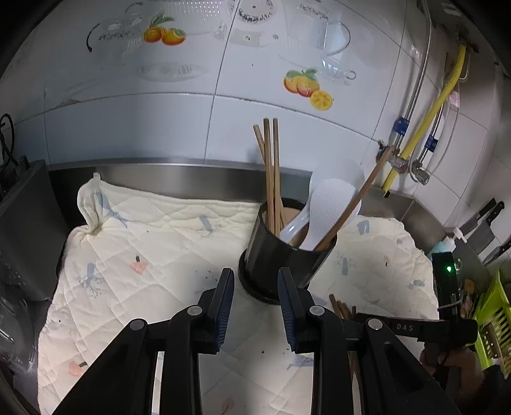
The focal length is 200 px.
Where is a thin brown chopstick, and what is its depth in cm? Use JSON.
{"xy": [256, 127], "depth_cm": 24.7}
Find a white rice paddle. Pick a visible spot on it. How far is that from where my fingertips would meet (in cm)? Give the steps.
Where the fingertips would meet: pixel (255, 272), depth ≈ 13.1 cm
White rice paddle: pixel (332, 195), depth ≈ 24.2 cm
Ahead = object depth - fingertip depth = 24.2 - 13.1 = 11.1 cm
Right of the fingertips ≈ 10.0 cm
Down from the fingertips ≈ -6.9 cm
Distance = √(ahead² + right² + down²) = √(11.1² + 10.0² + (-6.9)²) = 16.5 cm
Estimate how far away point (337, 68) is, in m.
0.241
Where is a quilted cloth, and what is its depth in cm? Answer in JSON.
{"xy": [144, 257], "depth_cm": 26.2}
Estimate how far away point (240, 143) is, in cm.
30.6
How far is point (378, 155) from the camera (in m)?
0.383
